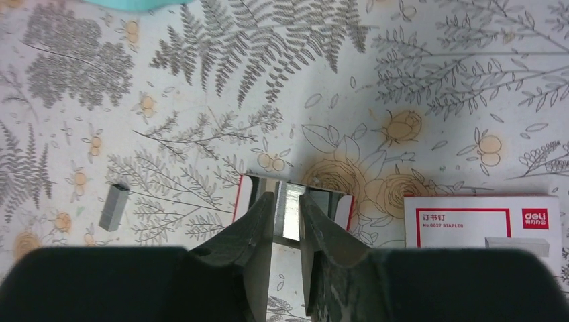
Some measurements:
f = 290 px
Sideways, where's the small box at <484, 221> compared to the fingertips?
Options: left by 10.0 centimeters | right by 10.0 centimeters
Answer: right by 10.0 centimeters
